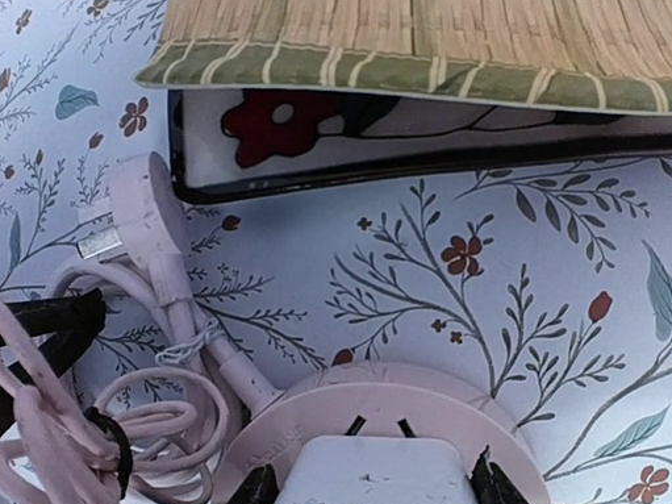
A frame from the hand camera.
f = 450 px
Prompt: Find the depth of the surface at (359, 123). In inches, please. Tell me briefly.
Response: From where the picture was taken, the surface at (359, 123) is about 5.2 inches away.

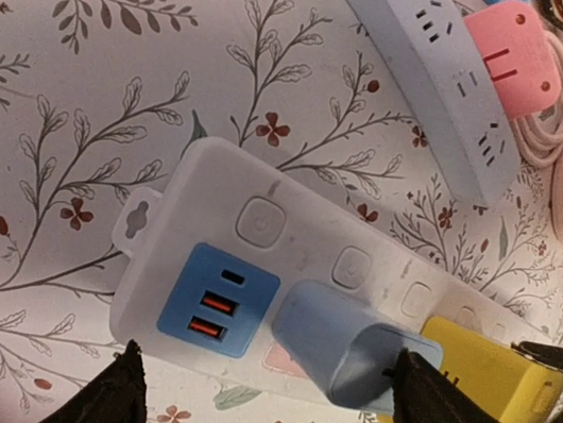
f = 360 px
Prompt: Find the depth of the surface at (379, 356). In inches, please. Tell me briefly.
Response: From where the picture was taken, the surface at (379, 356) is about 3.7 inches away.

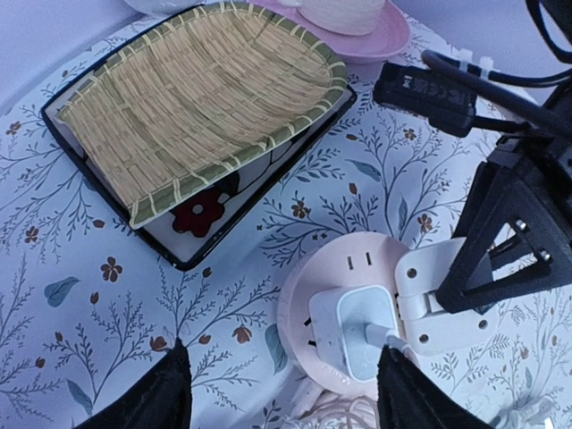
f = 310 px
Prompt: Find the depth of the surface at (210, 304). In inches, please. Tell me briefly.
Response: From where the picture was taken, the surface at (210, 304) is about 7.4 inches away.

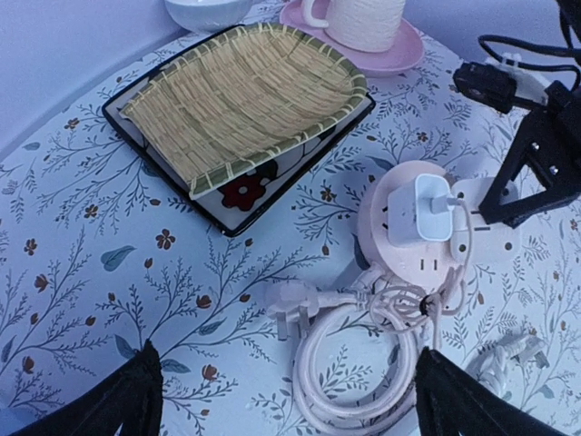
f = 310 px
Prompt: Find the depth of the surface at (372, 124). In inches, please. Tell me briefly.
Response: From where the picture was taken, the surface at (372, 124) is about 12.2 inches away.

